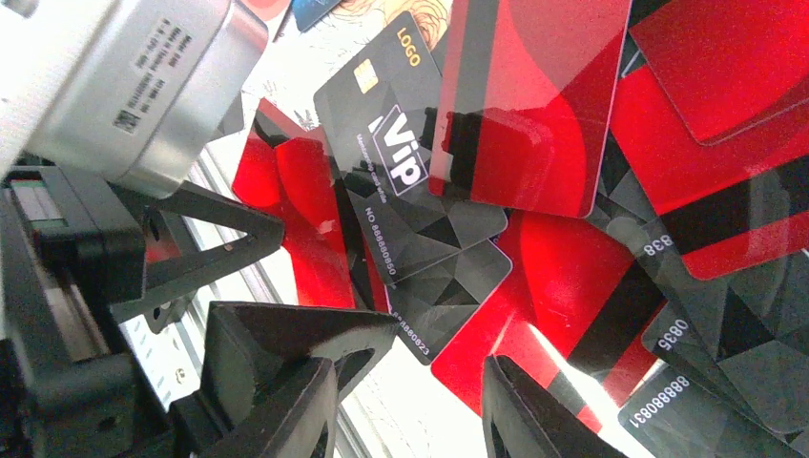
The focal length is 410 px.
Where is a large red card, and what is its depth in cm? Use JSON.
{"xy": [534, 50], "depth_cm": 11.9}
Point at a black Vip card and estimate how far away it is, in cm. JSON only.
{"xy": [375, 102], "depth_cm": 15.7}
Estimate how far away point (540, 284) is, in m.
0.124
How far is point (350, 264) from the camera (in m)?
0.170
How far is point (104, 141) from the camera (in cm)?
7.8
